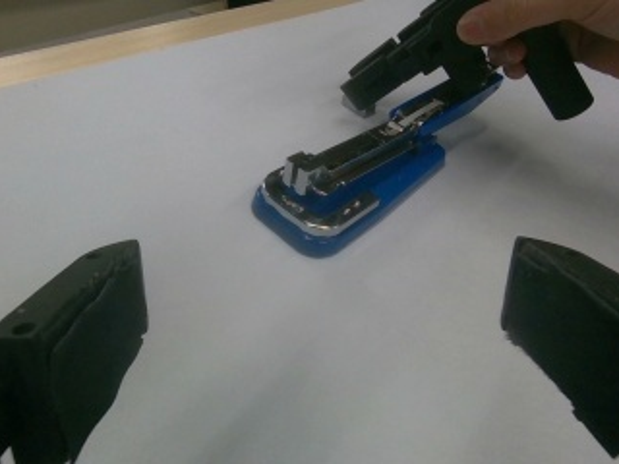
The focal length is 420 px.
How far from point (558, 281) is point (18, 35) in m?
1.54

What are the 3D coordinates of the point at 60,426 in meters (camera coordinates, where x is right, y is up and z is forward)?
(-0.038, -0.030, 0.062)

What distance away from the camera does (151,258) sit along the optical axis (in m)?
0.20

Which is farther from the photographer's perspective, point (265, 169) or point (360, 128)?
point (360, 128)

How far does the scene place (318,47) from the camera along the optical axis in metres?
0.41

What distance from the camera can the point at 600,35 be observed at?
0.24 meters

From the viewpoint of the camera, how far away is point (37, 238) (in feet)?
0.66

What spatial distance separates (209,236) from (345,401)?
0.10 metres

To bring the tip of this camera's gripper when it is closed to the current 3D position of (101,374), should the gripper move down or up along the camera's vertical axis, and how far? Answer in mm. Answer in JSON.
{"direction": "down", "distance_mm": 18}

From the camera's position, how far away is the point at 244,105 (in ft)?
1.03

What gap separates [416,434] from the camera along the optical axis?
161 millimetres

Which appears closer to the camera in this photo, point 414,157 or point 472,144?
point 414,157

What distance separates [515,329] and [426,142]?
0.20 m

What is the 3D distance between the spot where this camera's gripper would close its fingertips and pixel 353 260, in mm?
107

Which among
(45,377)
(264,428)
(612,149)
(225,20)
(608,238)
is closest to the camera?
(45,377)

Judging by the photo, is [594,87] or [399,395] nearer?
[399,395]

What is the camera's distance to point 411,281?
214 mm

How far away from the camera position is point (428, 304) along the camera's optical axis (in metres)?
0.20

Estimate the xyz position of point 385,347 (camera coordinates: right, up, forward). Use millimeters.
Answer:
(33, -50, 186)

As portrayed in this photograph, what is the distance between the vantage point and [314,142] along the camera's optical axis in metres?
0.29

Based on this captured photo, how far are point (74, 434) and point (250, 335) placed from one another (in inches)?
4.57

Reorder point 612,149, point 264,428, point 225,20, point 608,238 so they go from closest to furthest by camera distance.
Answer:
point 264,428, point 608,238, point 612,149, point 225,20

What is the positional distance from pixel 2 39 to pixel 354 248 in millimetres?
1424

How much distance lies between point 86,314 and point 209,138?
22.6cm

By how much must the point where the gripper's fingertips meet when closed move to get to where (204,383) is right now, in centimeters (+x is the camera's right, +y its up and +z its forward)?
(-4.4, -5.2, 4.8)

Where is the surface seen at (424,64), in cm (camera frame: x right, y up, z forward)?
(7.1, 10.4, 26.6)

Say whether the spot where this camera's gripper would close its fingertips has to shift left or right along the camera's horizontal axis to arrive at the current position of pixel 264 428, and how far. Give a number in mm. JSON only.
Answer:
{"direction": "left", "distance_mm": 19}
